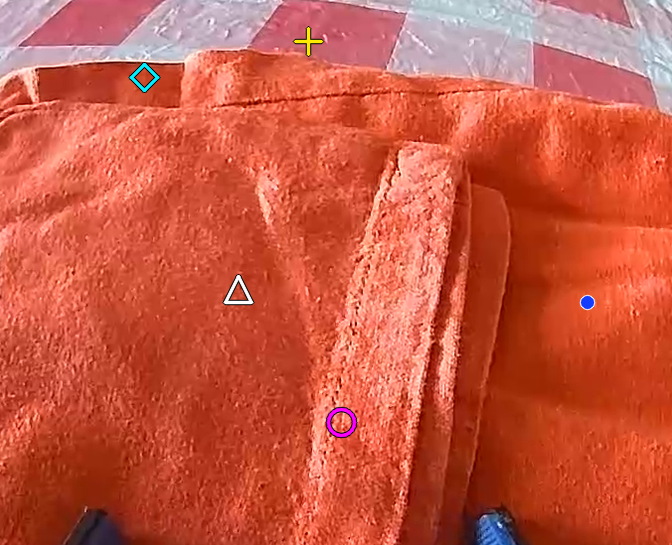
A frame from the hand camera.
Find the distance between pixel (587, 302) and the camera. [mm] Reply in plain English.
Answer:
Approximately 138 millimeters.
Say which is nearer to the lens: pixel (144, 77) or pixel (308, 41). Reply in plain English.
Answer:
Pixel (144, 77) is closer to the camera.
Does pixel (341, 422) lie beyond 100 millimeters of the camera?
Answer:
Yes
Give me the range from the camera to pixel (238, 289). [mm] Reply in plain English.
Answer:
139 millimeters, roughly.
